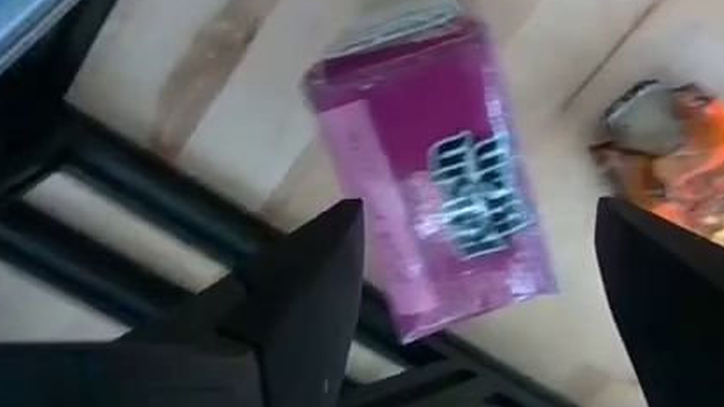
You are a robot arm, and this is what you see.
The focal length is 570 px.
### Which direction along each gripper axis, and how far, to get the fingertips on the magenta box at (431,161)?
12 mm left, 6 mm up, 17 mm forward

